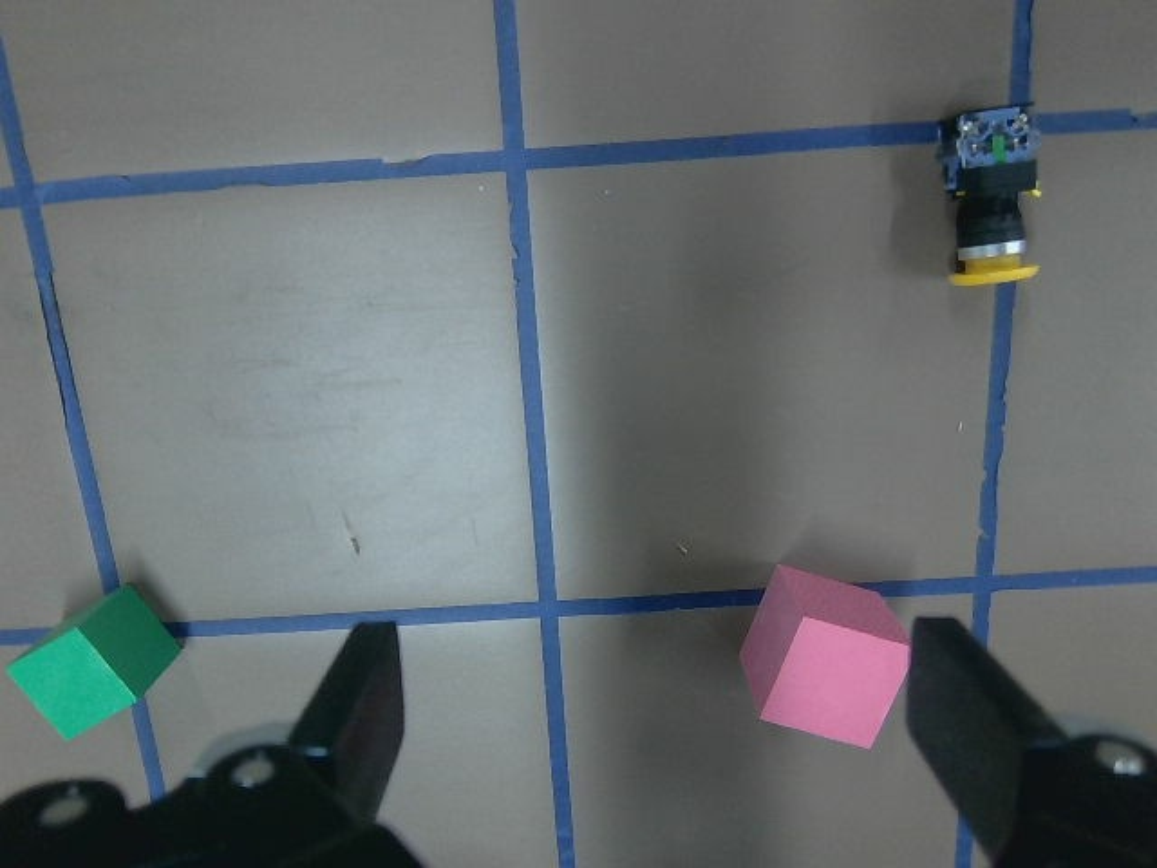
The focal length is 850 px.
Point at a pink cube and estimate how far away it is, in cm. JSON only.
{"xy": [825, 646], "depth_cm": 39.9}
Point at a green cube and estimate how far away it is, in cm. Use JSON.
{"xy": [105, 655], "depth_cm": 41.5}
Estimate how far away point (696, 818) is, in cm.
49.7
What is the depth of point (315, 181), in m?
0.400
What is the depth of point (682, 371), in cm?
42.5
